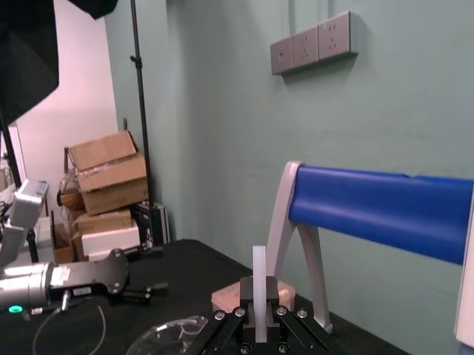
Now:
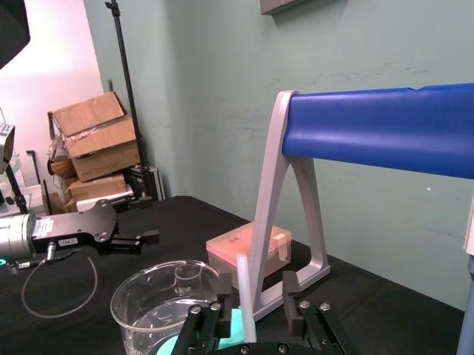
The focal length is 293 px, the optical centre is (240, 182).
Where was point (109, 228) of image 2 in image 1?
[121, 279]
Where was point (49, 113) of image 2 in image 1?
[66, 148]
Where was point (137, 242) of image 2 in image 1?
[147, 295]
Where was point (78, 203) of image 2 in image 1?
[83, 236]
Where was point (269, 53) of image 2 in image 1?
[278, 108]
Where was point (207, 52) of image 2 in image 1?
[219, 102]
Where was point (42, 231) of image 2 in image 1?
[59, 280]
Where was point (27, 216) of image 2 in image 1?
[46, 265]
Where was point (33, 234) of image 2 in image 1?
[51, 282]
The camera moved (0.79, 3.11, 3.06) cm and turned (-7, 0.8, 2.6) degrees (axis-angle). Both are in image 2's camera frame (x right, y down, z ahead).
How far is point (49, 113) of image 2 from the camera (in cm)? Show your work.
Match in image 1: (66, 148)
Lens distortion: small
With the camera's turn undone = (66, 148) rotated by (7, -0.8, -2.6) degrees = (55, 119)
Disparity in x = 55 - 49 = 6 px, too small to triangulate
Estimated depth ≈ 157.6 cm
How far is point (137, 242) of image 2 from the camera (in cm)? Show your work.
Match in image 1: (147, 295)
Lens distortion: small
With the camera's turn undone = (147, 295) rotated by (7, -0.8, -2.6) degrees = (150, 260)
Disparity in y = 260 - 242 = 18 px
Pixels from centre = 260 - 182 = 78 px
Depth = (focal length · move down - pixels from centre · move ahead) / disparity = (293 · 3.11 - 78 · 3.06) / 18 = (911.23 - 238.68) / 18 = 672.55 / 18 = 37.4 cm
